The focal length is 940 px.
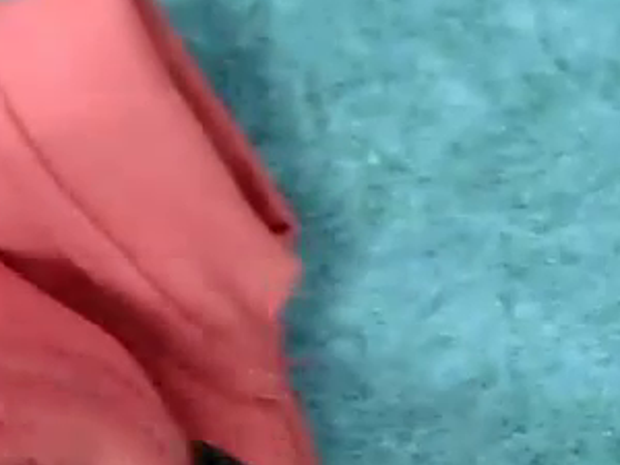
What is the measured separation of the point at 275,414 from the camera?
0.496 ft

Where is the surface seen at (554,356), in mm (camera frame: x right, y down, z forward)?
(40, 21, 162)

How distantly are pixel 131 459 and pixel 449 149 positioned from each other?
0.068m

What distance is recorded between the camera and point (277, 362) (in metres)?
0.149

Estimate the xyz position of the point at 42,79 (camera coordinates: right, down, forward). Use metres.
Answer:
(-0.037, -0.021, 0.129)

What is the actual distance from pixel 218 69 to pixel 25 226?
3.7cm

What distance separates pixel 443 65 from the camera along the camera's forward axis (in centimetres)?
14.6

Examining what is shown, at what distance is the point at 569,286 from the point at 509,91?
3.3cm

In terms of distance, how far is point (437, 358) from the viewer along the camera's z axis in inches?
6.28

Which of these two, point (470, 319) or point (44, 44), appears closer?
point (44, 44)

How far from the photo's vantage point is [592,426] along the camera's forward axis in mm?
166

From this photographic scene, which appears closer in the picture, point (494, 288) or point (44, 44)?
point (44, 44)

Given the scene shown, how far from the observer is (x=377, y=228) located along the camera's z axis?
152 mm

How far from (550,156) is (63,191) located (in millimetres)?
74

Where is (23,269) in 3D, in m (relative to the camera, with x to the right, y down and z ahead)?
(-0.043, 0.005, 0.138)

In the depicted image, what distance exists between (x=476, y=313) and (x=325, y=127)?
0.040 meters

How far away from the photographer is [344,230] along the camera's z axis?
0.151 m

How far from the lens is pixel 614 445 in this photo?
0.168 m

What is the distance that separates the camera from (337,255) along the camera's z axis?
0.153m
